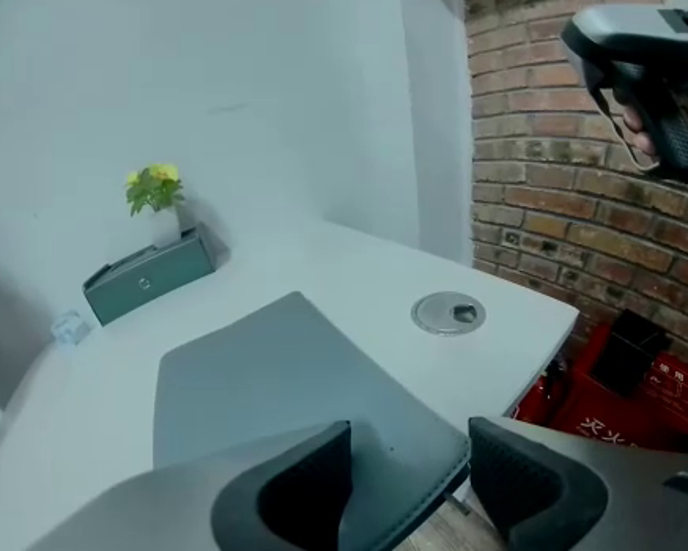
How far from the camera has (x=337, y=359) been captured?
154 millimetres

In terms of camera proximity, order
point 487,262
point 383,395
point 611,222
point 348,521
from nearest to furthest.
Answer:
point 348,521 < point 383,395 < point 611,222 < point 487,262

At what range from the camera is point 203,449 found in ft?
0.408

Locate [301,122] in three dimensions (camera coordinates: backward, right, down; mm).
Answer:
(-530, -111, -357)

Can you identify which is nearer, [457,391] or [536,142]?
[457,391]

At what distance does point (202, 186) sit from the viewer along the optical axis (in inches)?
19.36

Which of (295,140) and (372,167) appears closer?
(295,140)

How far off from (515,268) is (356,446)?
0.645m

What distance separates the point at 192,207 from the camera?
1.627 feet

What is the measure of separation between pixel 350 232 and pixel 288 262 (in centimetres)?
14.9

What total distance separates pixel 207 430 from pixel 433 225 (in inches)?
24.68

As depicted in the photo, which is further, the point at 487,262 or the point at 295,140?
the point at 487,262

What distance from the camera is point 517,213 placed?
1.626 ft

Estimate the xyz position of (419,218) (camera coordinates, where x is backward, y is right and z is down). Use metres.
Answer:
(-0.585, 0.188, -0.151)

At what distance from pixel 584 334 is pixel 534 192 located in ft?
1.264

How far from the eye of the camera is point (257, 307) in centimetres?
27.4

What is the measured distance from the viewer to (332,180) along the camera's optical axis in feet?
1.982

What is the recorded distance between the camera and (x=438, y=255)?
649mm

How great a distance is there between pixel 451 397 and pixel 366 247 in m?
0.289

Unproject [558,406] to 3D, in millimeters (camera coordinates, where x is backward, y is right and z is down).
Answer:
(-329, 451, 282)

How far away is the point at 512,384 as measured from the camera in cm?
10.9

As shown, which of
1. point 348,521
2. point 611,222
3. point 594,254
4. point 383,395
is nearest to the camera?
point 348,521

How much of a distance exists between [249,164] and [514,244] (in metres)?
0.675
